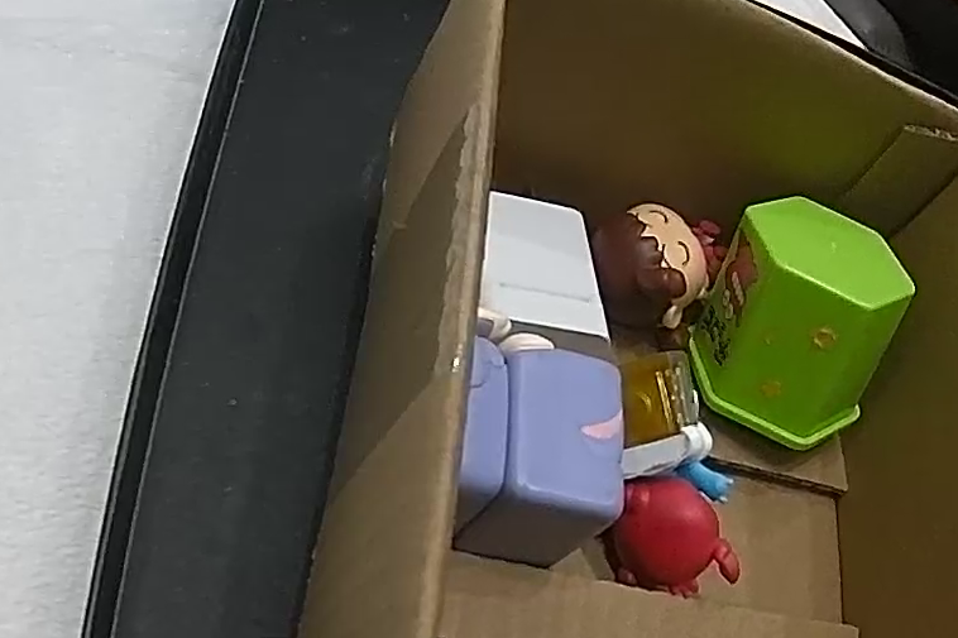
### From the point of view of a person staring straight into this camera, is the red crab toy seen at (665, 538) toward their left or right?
left

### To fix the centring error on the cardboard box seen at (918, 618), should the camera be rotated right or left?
right

